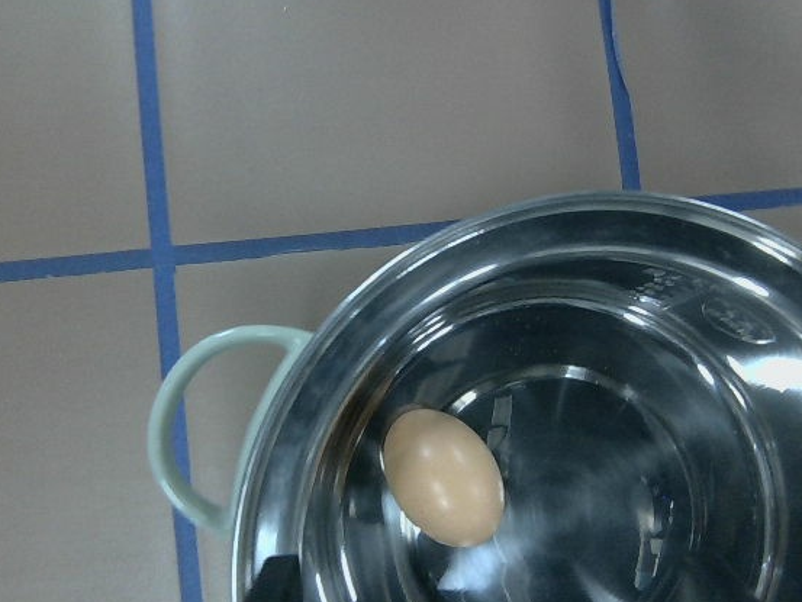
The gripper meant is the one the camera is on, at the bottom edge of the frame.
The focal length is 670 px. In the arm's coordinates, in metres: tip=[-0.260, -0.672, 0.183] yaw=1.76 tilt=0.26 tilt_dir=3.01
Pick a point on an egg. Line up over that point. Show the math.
Egg: pixel (441, 469)
Spot straight below the gripper: (445, 512)
Error right in the image ≈ -0.002 m
Error up in the image ≈ 0.018 m
Image right, in the arm's axes = (cos(yaw), sin(yaw)) = (cos(1.76), sin(1.76)) = (-0.188, 0.982)
Image up, in the arm's axes = (-sin(yaw), cos(yaw)) = (-0.982, -0.188)
Move = error right × image right + error up × image up = -0.002 × (-0.188, 0.982) + 0.018 × (-0.982, -0.188) = (-0.017, -0.005) m
Goal = tip + move = (-0.260, -0.672) + (-0.017, -0.005) = (-0.277, -0.677) m
Length of the move = √((-0.017)² + (-0.005)²) = 0.018 m
Lined up before the move (within 0.02 m)? 0.018 < 0.02, so yes
